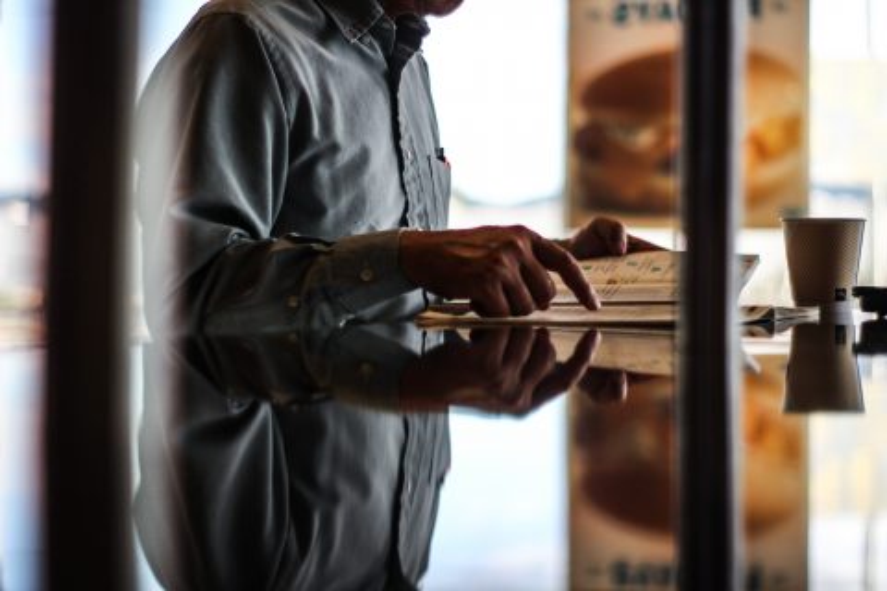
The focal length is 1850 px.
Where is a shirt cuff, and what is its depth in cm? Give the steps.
Position in the image: (366, 270)
Edges: (322, 283), (398, 261)
Apparent size = √((398 - 322)² + (283 - 261)²) = 79 px
Physical size ≈ 7.4 cm
Distance from the camera = focal length · physical size / apparent size = 1850 · 7.4 / 79 = 173.3 cm
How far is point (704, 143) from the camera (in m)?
0.792
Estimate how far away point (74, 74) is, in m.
0.734
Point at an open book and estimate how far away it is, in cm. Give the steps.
Position in the image: (616, 292)
Edges: (416, 318), (804, 311)
Apparent size = √((804 - 416)² + (318 - 311)²) = 388 px
Physical size ≈ 37.8 cm
Distance from the camera = focal length · physical size / apparent size = 1850 · 37.8 / 388 = 180.2 cm
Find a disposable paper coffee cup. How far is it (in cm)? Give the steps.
Position in the image: (823, 257)
Edges: (815, 305), (828, 218)
Apparent size = √((828 - 815)² + (305 - 218)²) = 88 px
Physical size ≈ 9.4 cm
Distance from the camera = focal length · physical size / apparent size = 1850 · 9.4 / 88 = 197.6 cm
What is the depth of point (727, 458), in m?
0.790
